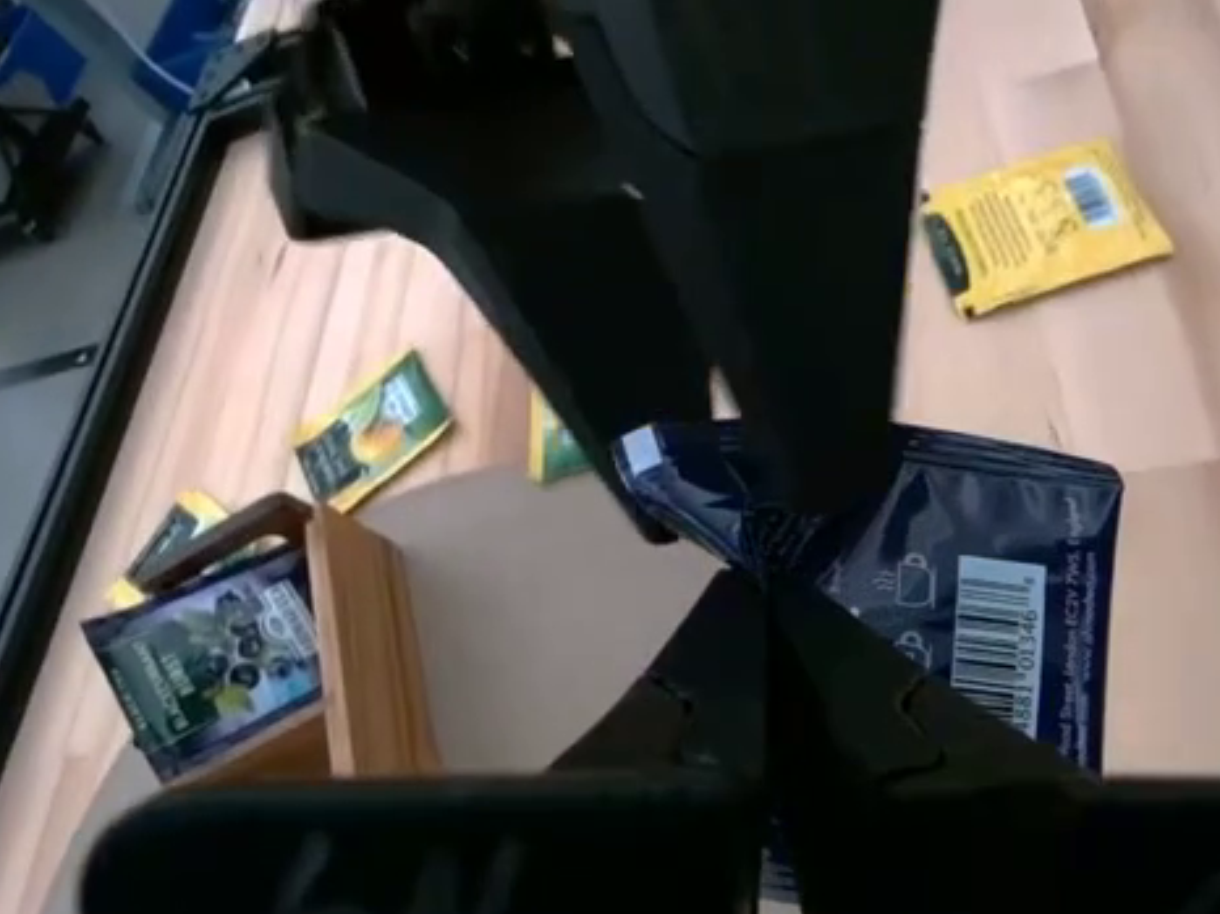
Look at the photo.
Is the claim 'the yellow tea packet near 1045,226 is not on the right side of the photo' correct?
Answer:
No.
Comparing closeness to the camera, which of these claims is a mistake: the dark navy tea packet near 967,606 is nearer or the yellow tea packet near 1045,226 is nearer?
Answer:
The yellow tea packet is nearer.
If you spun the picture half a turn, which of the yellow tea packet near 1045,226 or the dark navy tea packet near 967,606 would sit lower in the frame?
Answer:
The yellow tea packet.
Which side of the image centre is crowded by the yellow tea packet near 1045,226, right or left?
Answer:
Right.
